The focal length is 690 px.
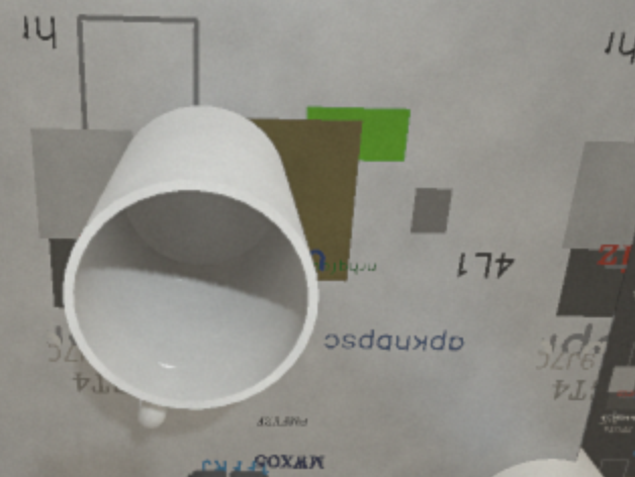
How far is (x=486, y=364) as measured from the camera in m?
0.367

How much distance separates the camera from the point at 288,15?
29.0 cm

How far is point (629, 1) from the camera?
308 millimetres

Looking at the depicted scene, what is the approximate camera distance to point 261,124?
0.305 m

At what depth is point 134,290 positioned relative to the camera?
268mm
